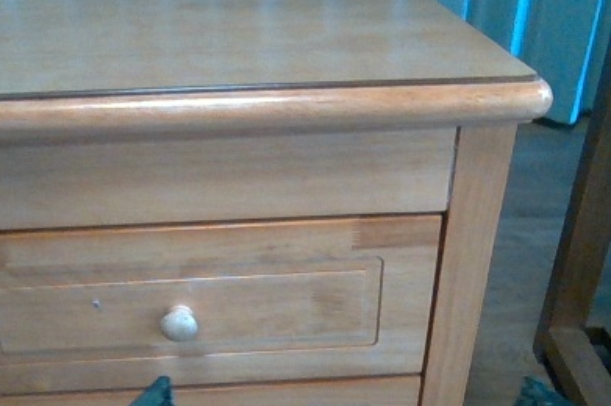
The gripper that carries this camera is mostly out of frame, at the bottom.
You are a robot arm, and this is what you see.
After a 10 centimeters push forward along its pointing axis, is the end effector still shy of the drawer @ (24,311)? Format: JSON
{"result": true}
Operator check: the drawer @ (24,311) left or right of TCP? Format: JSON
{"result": "left"}
